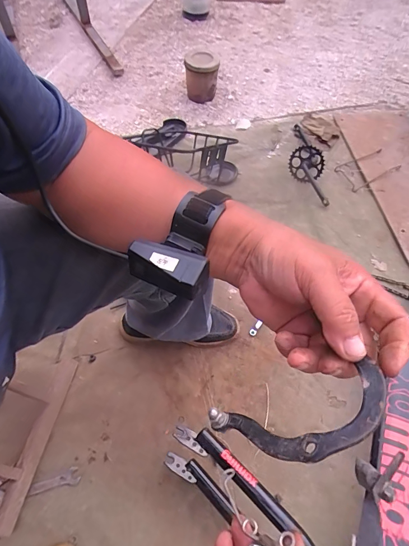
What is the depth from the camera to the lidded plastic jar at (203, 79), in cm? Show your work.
Opposite edges: (201, 50), (201, 103)
Actual span across the view ≈ 19.7 cm
Span in the image = 103 − 50 = 53 px
Focal length ≈ 350 px
Distance from the camera = focal length × actual span / span in the image = 350 × 19.7 / 53 = 130.1 cm
